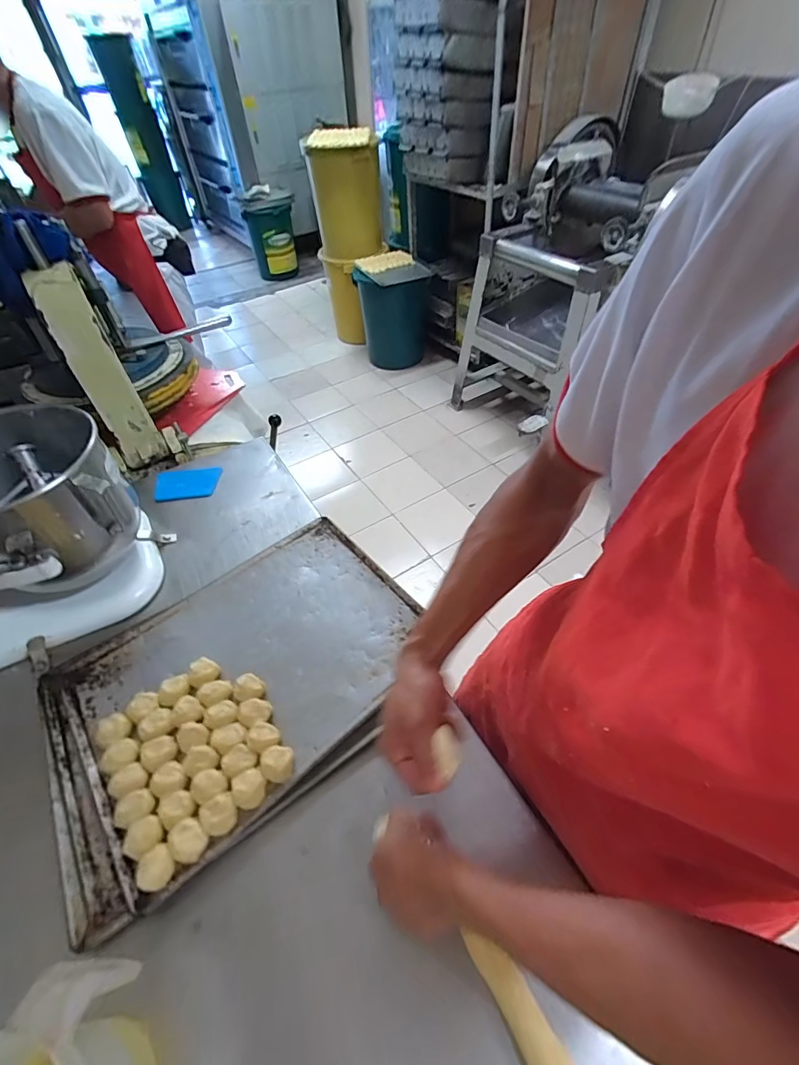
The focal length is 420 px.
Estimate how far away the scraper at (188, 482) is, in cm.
87.3
